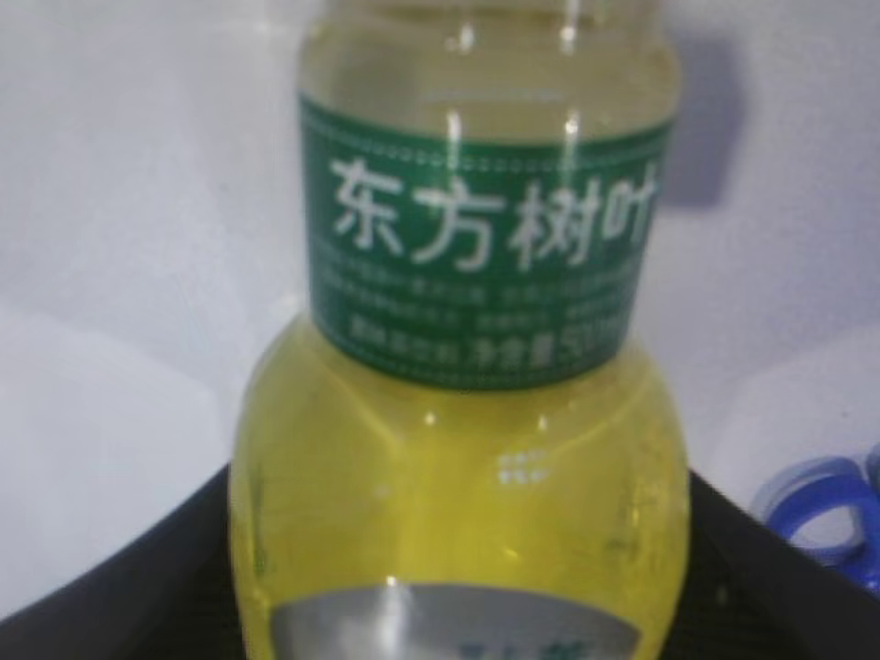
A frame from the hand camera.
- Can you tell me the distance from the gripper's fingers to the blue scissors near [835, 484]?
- 3.3 in, roughly.
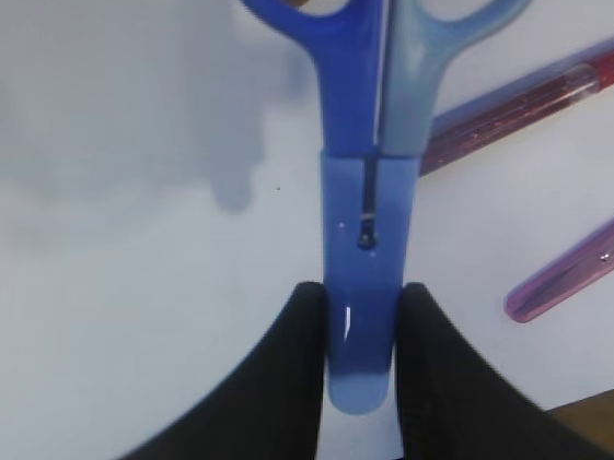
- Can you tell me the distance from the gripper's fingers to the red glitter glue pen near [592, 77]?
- 6.0 in, roughly.
